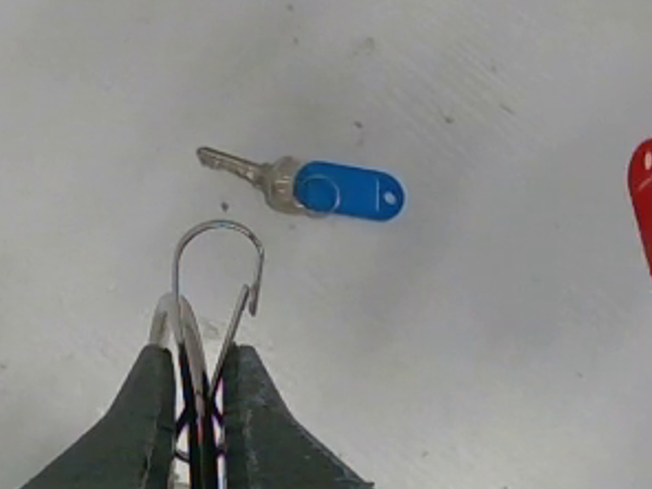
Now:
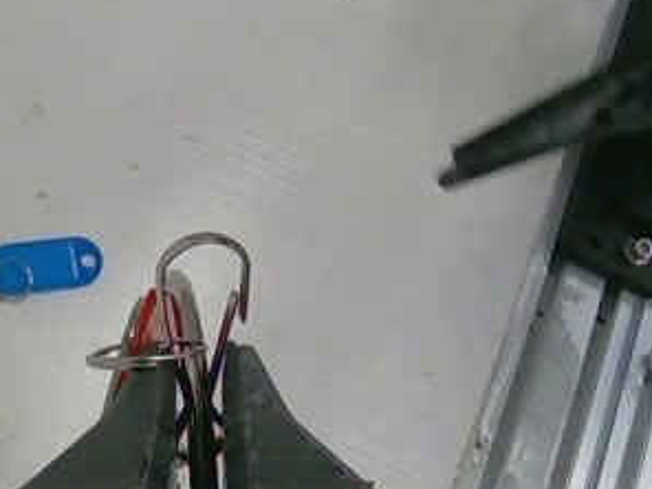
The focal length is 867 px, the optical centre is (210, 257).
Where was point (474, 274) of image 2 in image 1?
out of view
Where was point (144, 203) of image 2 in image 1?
[451, 158]
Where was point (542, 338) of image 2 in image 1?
out of view
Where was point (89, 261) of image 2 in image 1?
[390, 198]
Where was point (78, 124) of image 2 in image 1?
[404, 67]
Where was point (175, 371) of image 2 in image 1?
on the gripper
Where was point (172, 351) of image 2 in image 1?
on the gripper
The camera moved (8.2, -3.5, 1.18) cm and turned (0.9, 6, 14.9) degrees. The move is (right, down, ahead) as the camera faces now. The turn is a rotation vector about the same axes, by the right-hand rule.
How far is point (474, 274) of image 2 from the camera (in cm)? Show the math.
Same point in image 1: out of view, so can't triangulate
Depth by eye ≈ 40.0 cm
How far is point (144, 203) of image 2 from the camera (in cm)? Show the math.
Same point in image 1: (451, 158)
Lens distortion: small
Corrected for the turn = (451, 158) rotated by (-0.9, -6, -14.9) degrees = (325, 128)
Parallax in x = 325 - 144 = 181 px
Pixels from centre = 325 - 210 = 115 px
Depth = (focal length × move right - pixels from centre × move ahead) / parallax = (867 × 8.2 - 115 × 1.18) / 181 = (7109.4 - 135.7) / 181 = 6973.7 / 181 = 38.5 cm
